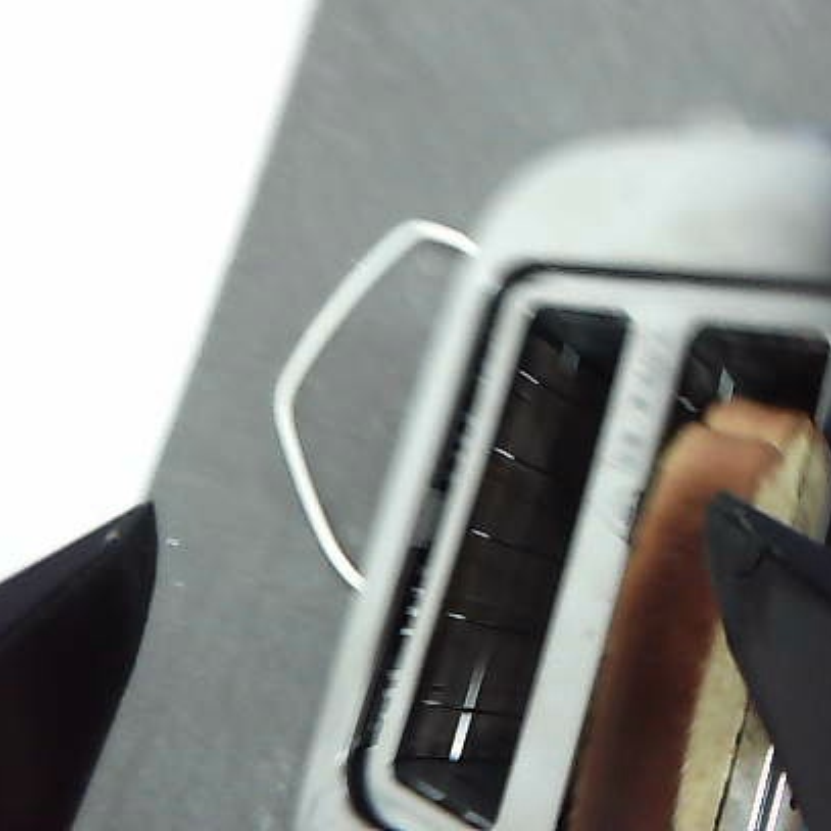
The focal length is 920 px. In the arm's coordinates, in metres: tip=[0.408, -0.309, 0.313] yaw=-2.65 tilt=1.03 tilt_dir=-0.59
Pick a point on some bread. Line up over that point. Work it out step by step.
Bread: at (668, 709)
Spot straight below the gripper: (659, 614)
Error right in the image: about -0.002 m
Error up in the image: about -0.017 m
Image right, in the arm's axes = (cos(yaw), sin(yaw)) = (cos(-2.65), sin(-2.65)) = (-0.882, -0.472)
Image up, in the arm's axes = (-sin(yaw), cos(yaw)) = (0.472, -0.882)
Move = error right * image right + error up * image up = -0.002 * (-0.882, -0.472) + (-0.017) * (0.472, -0.882) = (-0.006, 0.016) m
Goal = tip + move = (0.408, -0.309) + (-0.006, 0.016) = (0.402, -0.293) m
Distance to move = sqrt((-0.006)^2 + 0.016^2) = 0.017 m
Already lined up (within 0.02 m)? 0.017 < 0.02, so yes
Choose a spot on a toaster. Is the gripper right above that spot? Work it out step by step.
Toaster: at (654, 278)
Spot straight below the gripper: (659, 614)
Error right in the image: about -0.006 m
Error up in the image: about 0.097 m
Image right, in the arm's axes = (cos(yaw), sin(yaw)) = (cos(-2.65), sin(-2.65)) = (-0.882, -0.472)
Image up, in the arm's axes = (-sin(yaw), cos(yaw)) = (0.472, -0.882)
Move = error right * image right + error up * image up = -0.006 * (-0.882, -0.472) + 0.097 * (0.472, -0.882) = (0.051, -0.083) m
Goal = tip + move = (0.408, -0.309) + (0.051, -0.083) = (0.459, -0.392) m
Distance to move = sqrt(0.051^2 + (-0.083)^2) = 0.097 m
Lined up (within 0.02 m)? 0.097 >= 0.02, so no
